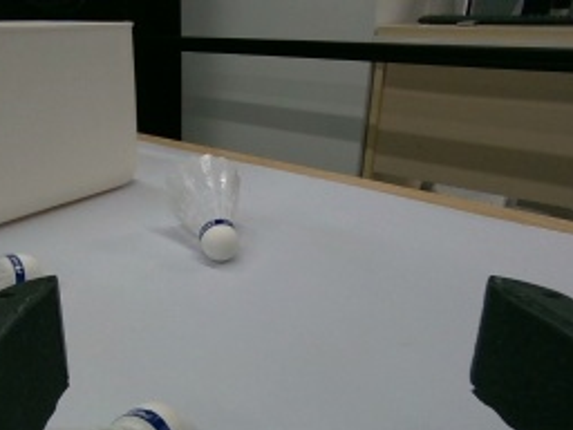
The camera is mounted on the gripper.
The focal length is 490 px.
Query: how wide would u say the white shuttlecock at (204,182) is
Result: about 0.047 m
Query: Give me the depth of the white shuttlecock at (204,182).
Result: about 0.353 m
